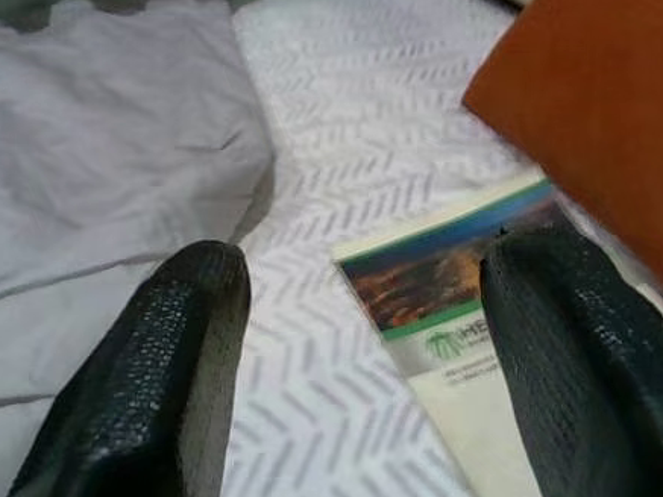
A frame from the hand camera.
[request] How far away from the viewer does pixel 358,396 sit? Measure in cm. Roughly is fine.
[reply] 42 centimeters
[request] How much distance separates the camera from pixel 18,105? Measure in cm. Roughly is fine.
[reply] 75 centimeters
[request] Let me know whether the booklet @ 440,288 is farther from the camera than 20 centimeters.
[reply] yes
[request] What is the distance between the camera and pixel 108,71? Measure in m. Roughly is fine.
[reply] 0.80 meters
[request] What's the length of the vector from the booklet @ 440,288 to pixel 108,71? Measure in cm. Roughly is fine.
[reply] 57 centimeters
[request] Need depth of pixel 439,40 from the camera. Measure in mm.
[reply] 826 millimeters
